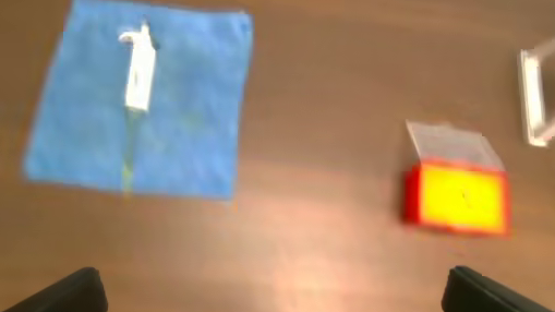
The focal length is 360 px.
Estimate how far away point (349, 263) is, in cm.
48.8
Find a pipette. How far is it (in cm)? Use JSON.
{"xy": [140, 68], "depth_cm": 51.8}
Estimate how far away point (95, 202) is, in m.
0.482
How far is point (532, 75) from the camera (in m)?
0.580
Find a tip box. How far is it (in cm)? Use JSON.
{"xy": [456, 198], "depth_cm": 46.6}
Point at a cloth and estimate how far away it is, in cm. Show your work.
Location: (185, 104)
Endpoints: (44, 84), (241, 110)
Size in the image = √((241 - 44)² + (110 - 84)²) = 199 px
Actual size ≈ 29.4 cm
Depth = focal length × actual size / size in the image = 360 × 29.4 / 199 = 53.2 cm
